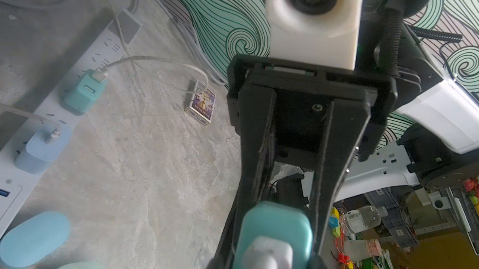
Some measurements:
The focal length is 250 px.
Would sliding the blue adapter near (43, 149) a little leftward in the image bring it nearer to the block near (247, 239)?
no
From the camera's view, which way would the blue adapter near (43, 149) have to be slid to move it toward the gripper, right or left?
right
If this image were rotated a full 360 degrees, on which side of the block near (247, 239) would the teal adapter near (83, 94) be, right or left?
left
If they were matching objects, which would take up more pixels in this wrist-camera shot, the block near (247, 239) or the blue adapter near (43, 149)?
the block
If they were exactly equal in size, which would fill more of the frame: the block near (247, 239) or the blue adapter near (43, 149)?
the block
